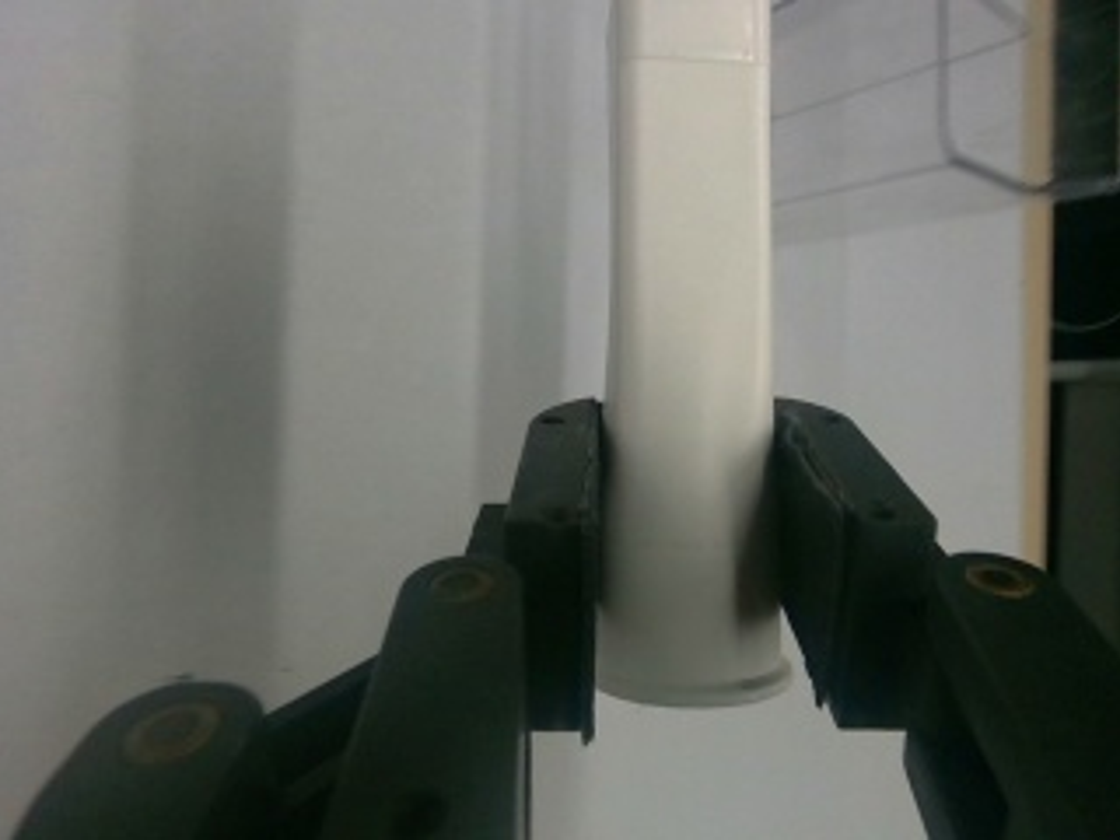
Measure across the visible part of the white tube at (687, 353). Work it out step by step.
Physical span ≈ 1.9 cm
Opposite edges: (610, 353), (771, 353)
Span in pixels = 771 - 610 = 161 px
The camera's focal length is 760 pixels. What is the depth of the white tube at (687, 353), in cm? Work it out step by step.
Depth = focal length · physical span / span in pixels = 760 · 1.9 / 161 = 9.0 cm
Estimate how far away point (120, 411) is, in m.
0.129
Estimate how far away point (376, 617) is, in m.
0.158
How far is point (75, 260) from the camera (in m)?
0.125
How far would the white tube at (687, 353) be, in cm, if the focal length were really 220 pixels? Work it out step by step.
Depth = focal length · physical span / span in pixels = 220 · 1.9 / 161 = 2.6 cm
